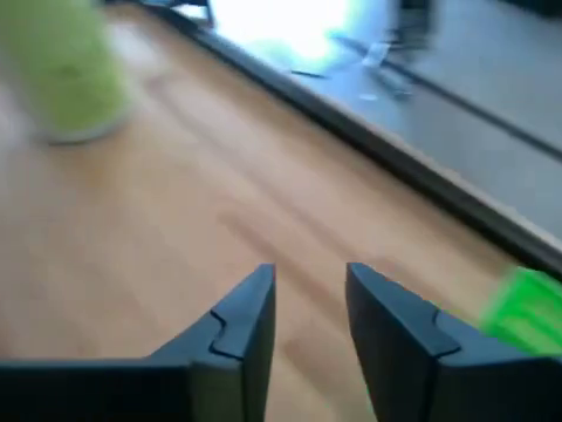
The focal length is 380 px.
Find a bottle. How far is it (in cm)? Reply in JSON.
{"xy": [40, 36], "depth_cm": 29.1}
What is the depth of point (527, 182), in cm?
143.3
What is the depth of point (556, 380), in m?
0.036
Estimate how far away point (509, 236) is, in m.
0.296
